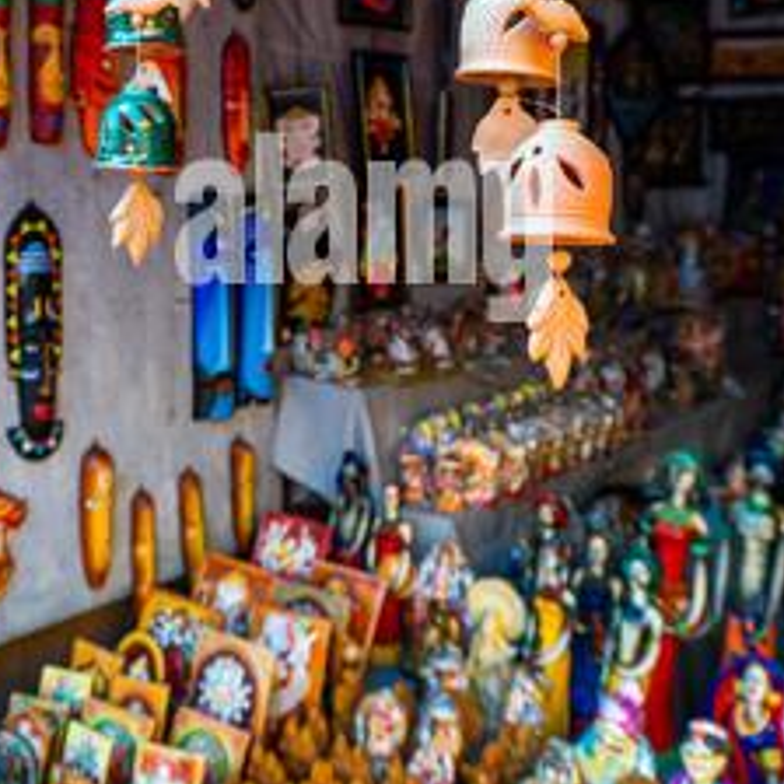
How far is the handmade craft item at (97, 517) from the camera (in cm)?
233.4
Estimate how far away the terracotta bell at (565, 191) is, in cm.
78.8
